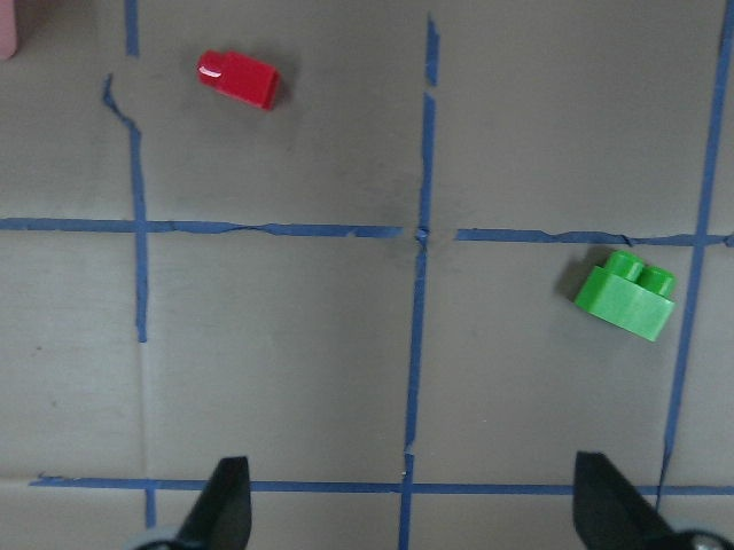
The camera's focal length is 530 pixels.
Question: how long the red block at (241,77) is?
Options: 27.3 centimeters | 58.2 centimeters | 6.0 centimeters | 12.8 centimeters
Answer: 6.0 centimeters

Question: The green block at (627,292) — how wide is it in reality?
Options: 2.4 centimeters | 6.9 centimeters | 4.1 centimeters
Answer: 6.9 centimeters

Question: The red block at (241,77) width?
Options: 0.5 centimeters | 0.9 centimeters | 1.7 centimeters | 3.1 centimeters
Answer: 3.1 centimeters

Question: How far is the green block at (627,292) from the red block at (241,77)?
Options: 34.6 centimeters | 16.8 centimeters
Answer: 34.6 centimeters

